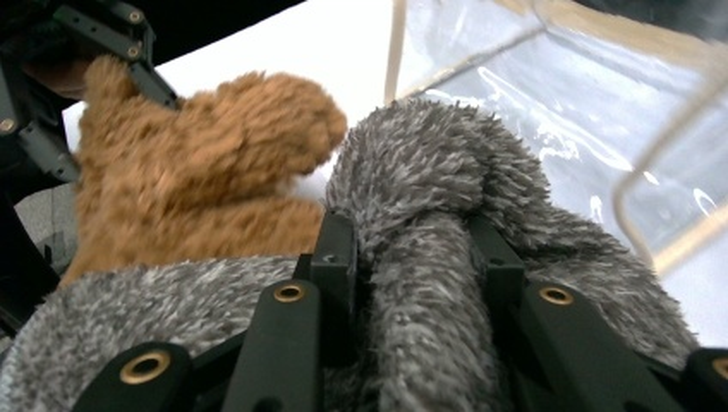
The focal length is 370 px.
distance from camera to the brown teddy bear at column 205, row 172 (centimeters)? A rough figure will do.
About 16 cm from the camera.
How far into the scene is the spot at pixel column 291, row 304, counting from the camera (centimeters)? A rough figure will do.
That's 7 cm.
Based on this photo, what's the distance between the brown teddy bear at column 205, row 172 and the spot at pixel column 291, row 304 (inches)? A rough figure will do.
Roughly 5 in.
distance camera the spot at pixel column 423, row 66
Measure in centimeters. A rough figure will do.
40 cm from the camera.
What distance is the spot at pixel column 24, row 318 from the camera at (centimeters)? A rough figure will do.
It's about 47 cm away.
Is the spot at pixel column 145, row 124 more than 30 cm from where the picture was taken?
no
